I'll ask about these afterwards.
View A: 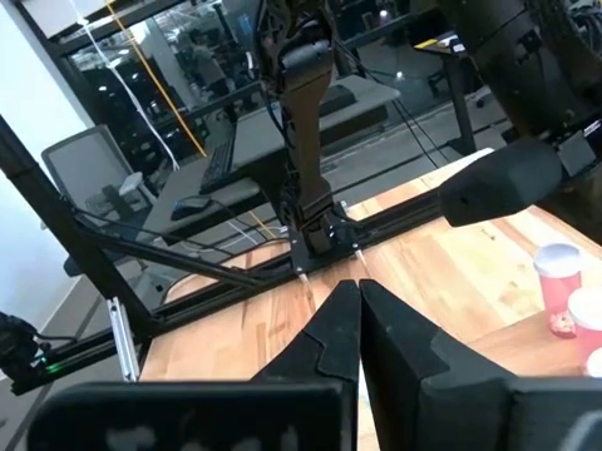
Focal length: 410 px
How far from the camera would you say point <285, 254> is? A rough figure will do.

around 79 cm

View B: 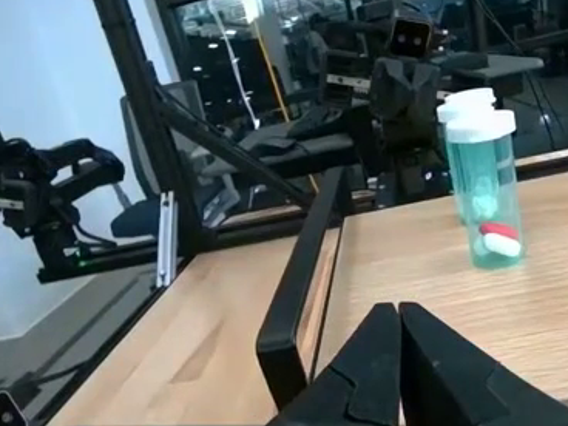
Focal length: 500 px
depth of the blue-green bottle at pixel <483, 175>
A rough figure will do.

around 22 cm

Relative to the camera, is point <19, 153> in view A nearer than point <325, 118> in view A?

yes

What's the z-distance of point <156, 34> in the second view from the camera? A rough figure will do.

around 380 cm

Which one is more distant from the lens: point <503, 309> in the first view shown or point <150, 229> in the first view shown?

point <150, 229> in the first view shown

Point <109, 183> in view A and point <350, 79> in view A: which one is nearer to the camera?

point <350, 79> in view A

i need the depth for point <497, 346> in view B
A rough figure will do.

around 16 cm

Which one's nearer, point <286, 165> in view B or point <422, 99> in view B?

point <422, 99> in view B

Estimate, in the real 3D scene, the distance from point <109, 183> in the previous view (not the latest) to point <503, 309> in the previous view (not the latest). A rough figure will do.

around 266 cm

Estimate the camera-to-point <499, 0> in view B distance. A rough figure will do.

around 334 cm

